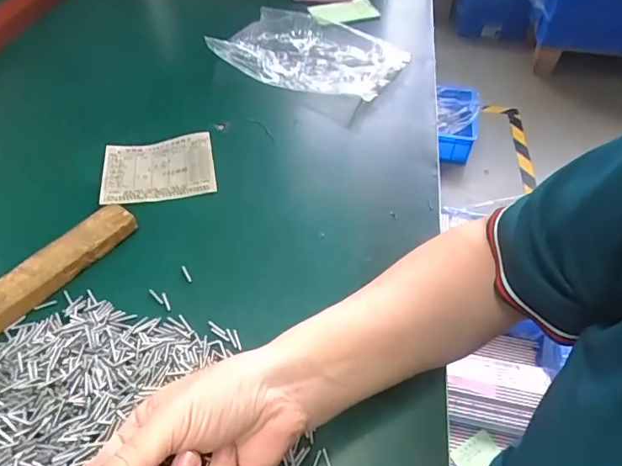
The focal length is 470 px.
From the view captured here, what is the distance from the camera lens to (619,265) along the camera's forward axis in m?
0.22

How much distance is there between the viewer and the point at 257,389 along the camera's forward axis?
24.9 centimetres

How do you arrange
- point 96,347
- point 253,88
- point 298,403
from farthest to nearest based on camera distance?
1. point 253,88
2. point 96,347
3. point 298,403

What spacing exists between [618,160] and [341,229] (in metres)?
0.22

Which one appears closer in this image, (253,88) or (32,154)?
(253,88)

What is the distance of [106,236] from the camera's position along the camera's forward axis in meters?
0.40

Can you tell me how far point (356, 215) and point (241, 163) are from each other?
0.434 ft

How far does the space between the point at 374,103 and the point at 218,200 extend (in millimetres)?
226

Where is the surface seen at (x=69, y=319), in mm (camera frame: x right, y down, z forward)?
(-185, 66, 362)

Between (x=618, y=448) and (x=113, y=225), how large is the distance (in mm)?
374

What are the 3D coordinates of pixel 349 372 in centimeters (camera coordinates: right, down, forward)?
(2.3, 8.2, 28.1)

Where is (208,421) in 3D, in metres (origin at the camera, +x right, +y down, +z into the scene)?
(-0.050, 0.091, 0.232)

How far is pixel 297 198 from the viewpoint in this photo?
446mm

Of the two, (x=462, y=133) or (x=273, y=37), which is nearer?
(x=273, y=37)

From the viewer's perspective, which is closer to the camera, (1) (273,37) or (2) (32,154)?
(1) (273,37)

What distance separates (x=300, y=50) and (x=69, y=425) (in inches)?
19.95

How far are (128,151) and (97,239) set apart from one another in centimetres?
13.2

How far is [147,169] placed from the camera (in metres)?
0.48

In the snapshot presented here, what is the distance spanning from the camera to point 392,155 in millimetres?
499

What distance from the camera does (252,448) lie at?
0.819ft

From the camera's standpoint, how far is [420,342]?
0.994 ft

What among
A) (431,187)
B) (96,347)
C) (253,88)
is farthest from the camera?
(253,88)

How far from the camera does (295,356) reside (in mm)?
268
